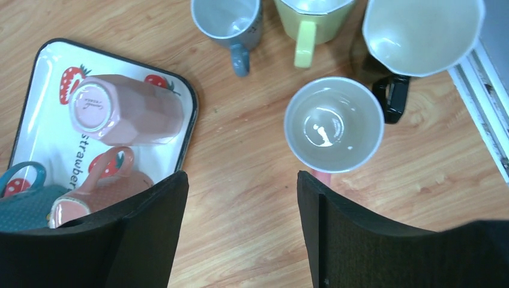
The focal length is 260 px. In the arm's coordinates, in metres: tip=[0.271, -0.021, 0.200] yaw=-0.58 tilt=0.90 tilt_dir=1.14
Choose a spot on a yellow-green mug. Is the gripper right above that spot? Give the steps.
Yellow-green mug: at (313, 18)
Spot straight below the gripper: (275, 160)
Gap right in the picture ≈ 0.045 m
Gap up in the picture ≈ 0.124 m
Picture right, in the arm's axes = (cos(yaw), sin(yaw)) = (cos(-0.58), sin(-0.58)) = (0.836, -0.548)
Picture up, in the arm's axes = (-sin(yaw), cos(yaw)) = (0.548, 0.836)
Move = gap right · picture right + gap up · picture up = 0.045 · (0.836, -0.548) + 0.124 · (0.548, 0.836) = (0.106, 0.079) m
Target = tip + move = (0.271, -0.021) + (0.106, 0.079) = (0.377, 0.058) m
Distance to move = √(0.106² + 0.079²) = 0.132 m
Lined up (within 0.02 m)? 0.132 ≥ 0.02, so no
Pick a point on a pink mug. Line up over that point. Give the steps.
Pink mug: at (101, 192)
Spot straight below the gripper: (275, 160)
Gap right in the picture ≈ -0.184 m
Gap up in the picture ≈ -0.033 m
Picture right, in the arm's axes = (cos(yaw), sin(yaw)) = (cos(-0.58), sin(-0.58)) = (0.836, -0.548)
Picture up, in the arm's axes = (-sin(yaw), cos(yaw)) = (0.548, 0.836)
Move = gap right · picture right + gap up · picture up = -0.184 · (0.836, -0.548) + (-0.033) · (0.548, 0.836) = (-0.172, 0.073) m
Target = tip + move = (0.271, -0.021) + (-0.172, 0.073) = (0.099, 0.052) m
Distance to move = √((-0.172)² + 0.073²) = 0.187 m
Lined up to begin with (within 0.02 m)? 0.187 ≥ 0.02, so no
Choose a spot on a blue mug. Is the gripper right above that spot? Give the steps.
Blue mug: at (25, 207)
Spot straight below the gripper: (275, 160)
Gap right in the picture ≈ -0.311 m
Gap up in the picture ≈ -0.059 m
Picture right, in the arm's axes = (cos(yaw), sin(yaw)) = (cos(-0.58), sin(-0.58)) = (0.836, -0.548)
Picture up, in the arm's axes = (-sin(yaw), cos(yaw)) = (0.548, 0.836)
Move = gap right · picture right + gap up · picture up = -0.311 · (0.836, -0.548) + (-0.059) · (0.548, 0.836) = (-0.292, 0.121) m
Target = tip + move = (0.271, -0.021) + (-0.292, 0.121) = (-0.021, 0.100) m
Distance to move = √((-0.292)² + 0.121²) = 0.316 m
Lined up (within 0.02 m)? 0.316 ≥ 0.02, so no
